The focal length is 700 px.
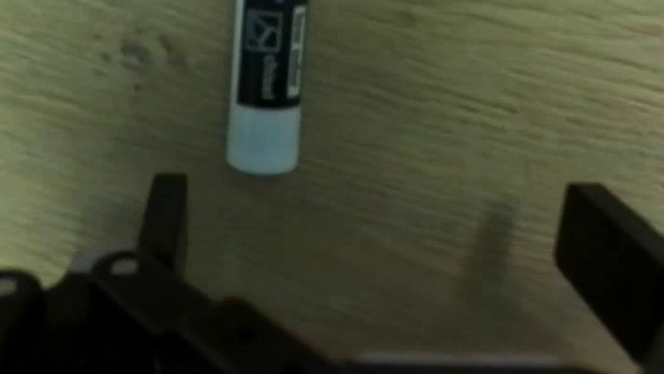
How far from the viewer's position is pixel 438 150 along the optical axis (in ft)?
0.630

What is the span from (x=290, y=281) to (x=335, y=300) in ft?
0.047

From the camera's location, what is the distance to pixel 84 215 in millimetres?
189

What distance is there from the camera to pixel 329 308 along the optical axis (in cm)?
20.8

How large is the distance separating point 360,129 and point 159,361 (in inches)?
4.15

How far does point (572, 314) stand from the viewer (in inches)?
8.49

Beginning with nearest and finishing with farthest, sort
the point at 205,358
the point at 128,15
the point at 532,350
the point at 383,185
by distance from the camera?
the point at 205,358 < the point at 128,15 < the point at 383,185 < the point at 532,350

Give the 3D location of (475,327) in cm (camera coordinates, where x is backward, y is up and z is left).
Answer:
(-21.5, -4.0, -4.1)

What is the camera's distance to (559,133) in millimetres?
194

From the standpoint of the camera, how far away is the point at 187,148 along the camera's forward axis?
0.607 ft

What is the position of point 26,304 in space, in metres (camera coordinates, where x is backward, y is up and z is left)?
(-0.105, -0.019, 0.048)

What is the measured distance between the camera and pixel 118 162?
184mm

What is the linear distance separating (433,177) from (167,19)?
83 millimetres

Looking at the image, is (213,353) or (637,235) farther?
(637,235)

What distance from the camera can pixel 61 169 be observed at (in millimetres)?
183

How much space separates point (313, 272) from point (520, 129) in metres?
0.068

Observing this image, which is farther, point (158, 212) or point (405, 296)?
point (405, 296)

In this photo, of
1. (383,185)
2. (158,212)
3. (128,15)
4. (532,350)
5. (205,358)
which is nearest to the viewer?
(205,358)

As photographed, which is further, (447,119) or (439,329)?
(439,329)

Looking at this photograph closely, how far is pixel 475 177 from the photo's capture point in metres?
0.196

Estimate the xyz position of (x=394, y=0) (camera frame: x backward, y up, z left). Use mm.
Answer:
(-176, 47, -15)

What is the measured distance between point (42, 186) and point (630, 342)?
5.69 inches

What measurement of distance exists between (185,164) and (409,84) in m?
0.063
